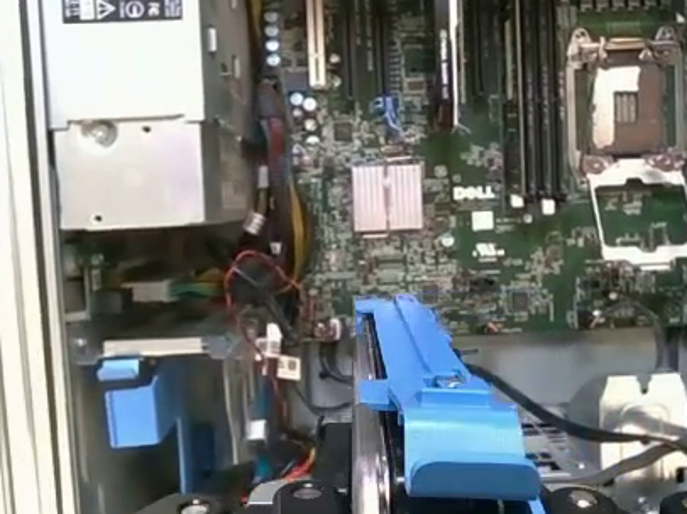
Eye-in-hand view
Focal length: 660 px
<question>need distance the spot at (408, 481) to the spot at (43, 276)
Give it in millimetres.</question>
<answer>Going straight from the spot at (408, 481) to the spot at (43, 276) covers 239 millimetres.</answer>
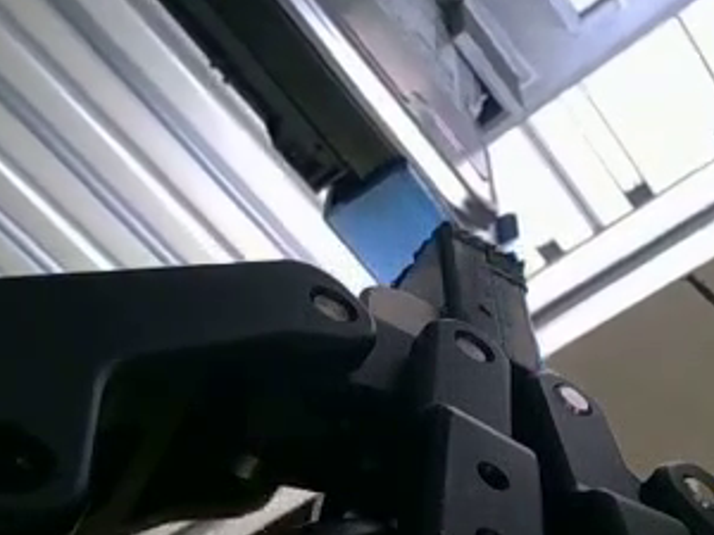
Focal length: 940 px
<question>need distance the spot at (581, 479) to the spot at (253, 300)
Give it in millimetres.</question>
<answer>Going straight from the spot at (581, 479) to the spot at (253, 300) covers 41 millimetres.</answer>
